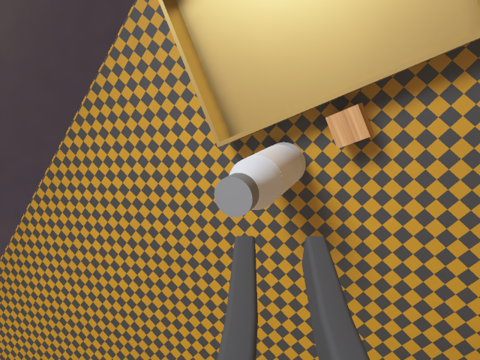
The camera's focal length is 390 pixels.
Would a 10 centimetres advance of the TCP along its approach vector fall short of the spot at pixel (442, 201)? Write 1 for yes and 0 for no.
1
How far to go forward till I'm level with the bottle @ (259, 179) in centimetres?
14.2 centimetres
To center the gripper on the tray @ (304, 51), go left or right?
right
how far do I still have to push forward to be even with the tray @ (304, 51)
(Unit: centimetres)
25.8 centimetres
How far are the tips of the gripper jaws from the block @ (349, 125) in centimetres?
21.9 centimetres
